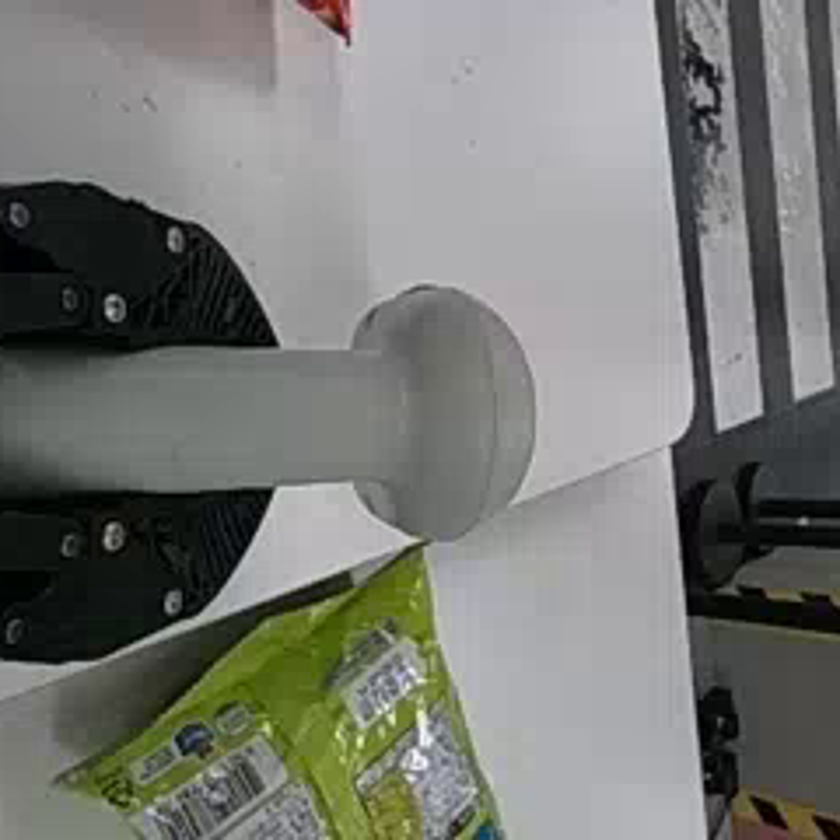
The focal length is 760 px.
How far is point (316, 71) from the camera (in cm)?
30.1
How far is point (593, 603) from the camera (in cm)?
52.1
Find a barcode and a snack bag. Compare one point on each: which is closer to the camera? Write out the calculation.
Barcode: pixel (383, 687), depth: about 32.5 cm
Snack bag: pixel (309, 747), depth: about 29.0 cm
Compare the depths: 29.0 < 32.5
Closer: snack bag
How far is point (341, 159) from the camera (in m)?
0.310
